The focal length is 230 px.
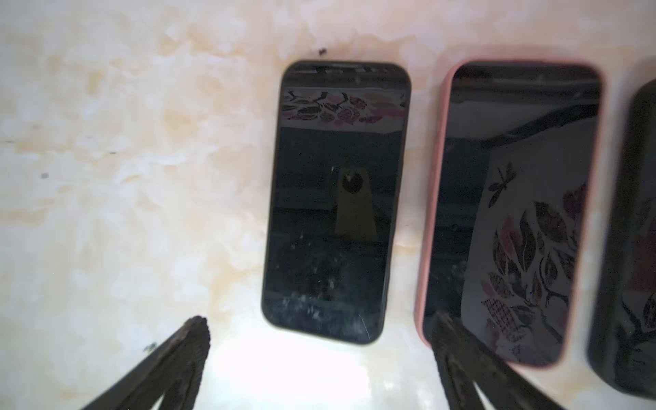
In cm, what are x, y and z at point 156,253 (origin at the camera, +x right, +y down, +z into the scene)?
(-11.3, 3.9, 16.1)

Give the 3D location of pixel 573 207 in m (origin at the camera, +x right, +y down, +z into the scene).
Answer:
(0.130, 0.006, 0.116)

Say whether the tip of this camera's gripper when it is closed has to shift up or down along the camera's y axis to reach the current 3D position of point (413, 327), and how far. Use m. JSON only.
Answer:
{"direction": "down", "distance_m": 0.025}

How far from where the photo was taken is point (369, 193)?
0.132 m

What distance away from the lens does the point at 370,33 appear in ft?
0.457

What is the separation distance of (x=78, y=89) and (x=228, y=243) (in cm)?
15.5

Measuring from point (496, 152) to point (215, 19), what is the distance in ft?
0.610

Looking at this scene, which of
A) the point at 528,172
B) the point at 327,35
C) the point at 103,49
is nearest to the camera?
the point at 528,172

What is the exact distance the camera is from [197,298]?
0.518 feet

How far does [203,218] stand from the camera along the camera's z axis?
15.6 centimetres

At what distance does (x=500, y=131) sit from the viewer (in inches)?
4.71

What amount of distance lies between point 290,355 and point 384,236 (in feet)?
0.317

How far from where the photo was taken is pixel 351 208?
13.3 centimetres

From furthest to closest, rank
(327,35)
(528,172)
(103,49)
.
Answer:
(103,49), (327,35), (528,172)

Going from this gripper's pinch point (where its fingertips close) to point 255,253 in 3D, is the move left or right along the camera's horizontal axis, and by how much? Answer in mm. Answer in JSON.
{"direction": "left", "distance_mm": 40}

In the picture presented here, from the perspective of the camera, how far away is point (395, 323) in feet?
0.462

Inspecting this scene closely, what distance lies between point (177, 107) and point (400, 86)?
144mm

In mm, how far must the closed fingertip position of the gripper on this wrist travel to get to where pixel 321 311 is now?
46

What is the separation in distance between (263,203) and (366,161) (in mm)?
70

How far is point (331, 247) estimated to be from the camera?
13.6 centimetres

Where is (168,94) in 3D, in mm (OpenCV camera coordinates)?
(-102, -64, 157)

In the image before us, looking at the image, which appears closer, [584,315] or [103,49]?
[584,315]

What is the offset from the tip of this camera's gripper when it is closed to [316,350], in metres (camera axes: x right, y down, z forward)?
(0.000, 0.044, 0.054)

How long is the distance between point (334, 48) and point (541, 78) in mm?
110

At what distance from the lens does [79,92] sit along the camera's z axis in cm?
16.7

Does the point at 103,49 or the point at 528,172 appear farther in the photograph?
the point at 103,49

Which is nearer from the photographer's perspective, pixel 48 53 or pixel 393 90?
pixel 393 90
